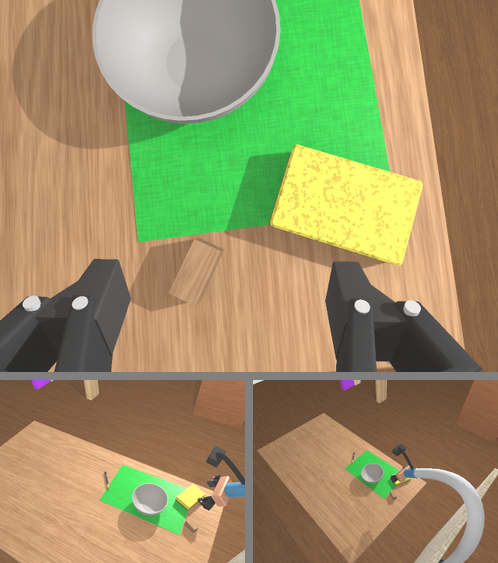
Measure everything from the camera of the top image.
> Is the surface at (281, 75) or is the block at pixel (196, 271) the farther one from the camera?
The surface at (281, 75) is the farther one.
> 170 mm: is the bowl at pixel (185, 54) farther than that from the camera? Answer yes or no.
yes
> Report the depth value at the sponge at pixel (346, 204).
Its depth is about 295 mm.
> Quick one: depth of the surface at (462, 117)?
Somewhere near 1286 mm.
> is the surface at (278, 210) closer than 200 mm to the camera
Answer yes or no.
no
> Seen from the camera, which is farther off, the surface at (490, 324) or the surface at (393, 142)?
My answer is the surface at (490, 324).
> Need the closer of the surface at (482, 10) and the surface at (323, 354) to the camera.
Pretty sure it's the surface at (323, 354).
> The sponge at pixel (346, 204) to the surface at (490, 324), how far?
I'd say 1226 mm.
